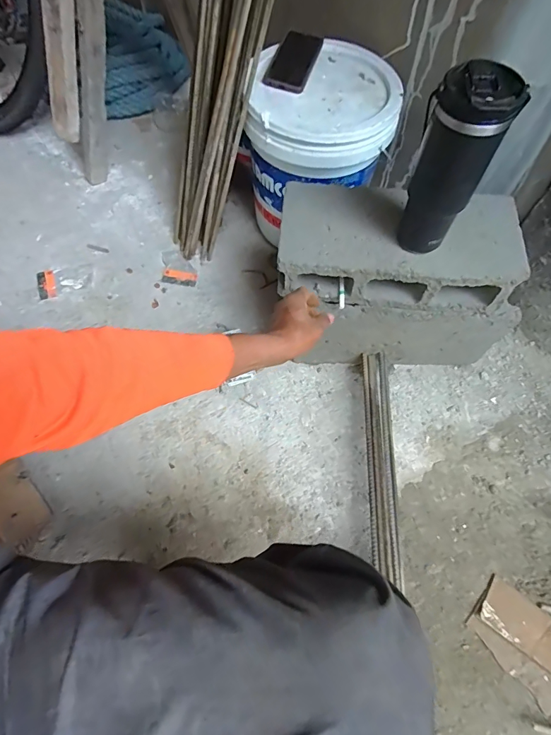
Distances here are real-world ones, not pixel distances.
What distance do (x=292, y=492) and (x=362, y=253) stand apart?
1.487 feet

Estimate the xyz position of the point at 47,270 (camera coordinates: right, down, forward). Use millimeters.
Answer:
(-556, -237, 958)

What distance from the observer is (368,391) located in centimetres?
78.8

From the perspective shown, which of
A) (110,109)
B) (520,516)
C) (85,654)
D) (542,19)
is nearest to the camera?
(85,654)

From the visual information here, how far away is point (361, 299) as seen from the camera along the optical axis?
2.269 feet

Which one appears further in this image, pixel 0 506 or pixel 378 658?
pixel 0 506

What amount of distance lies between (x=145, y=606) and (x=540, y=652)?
2.321 ft

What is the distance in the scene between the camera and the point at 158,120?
47.64 inches

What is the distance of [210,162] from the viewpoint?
0.81 metres

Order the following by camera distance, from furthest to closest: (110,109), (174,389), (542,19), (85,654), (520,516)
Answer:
1. (110,109)
2. (520,516)
3. (542,19)
4. (174,389)
5. (85,654)

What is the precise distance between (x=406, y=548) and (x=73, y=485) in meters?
0.63

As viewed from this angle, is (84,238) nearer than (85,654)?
No

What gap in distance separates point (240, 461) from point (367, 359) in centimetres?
33.4

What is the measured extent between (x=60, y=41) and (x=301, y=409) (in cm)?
87.7

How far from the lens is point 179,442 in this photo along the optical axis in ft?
2.57

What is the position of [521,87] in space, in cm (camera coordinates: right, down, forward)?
(26.7, -30.3, 42.6)

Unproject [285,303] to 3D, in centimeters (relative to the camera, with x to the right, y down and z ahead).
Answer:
(1.5, -9.1, 56.1)

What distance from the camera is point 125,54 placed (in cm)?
120.7

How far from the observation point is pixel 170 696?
0.24 meters

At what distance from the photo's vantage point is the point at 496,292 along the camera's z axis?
25.22 inches

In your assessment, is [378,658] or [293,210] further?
[293,210]

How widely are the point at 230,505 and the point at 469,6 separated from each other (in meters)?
0.96

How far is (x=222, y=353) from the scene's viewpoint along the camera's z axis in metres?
0.45
